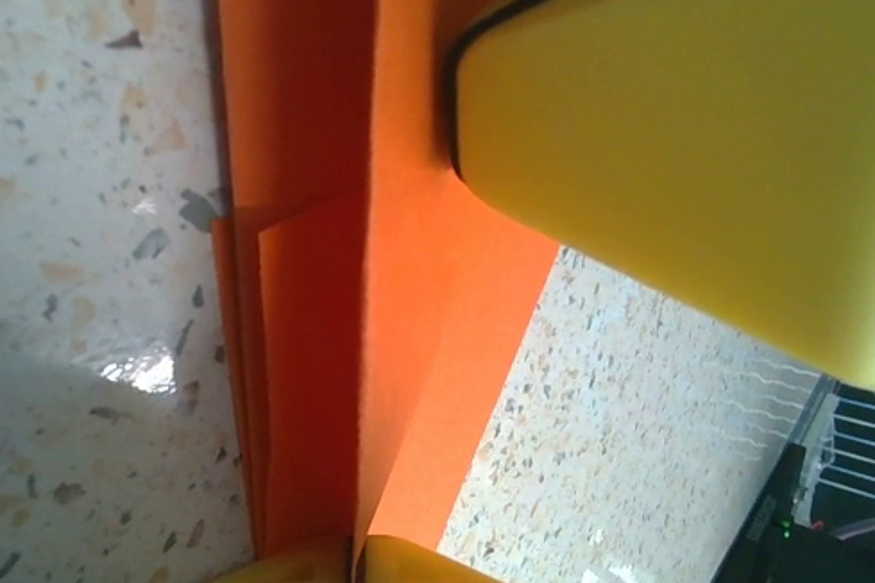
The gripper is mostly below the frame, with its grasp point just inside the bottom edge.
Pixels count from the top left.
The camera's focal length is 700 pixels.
The left/right gap between the gripper fingers and the paper at pixel <312, 301> measures 0.5 centimeters to the left.
In the wrist camera image, the vertical offset of the paper at pixel <312, 301> from the gripper's pointing line is 4.1 centimeters up.
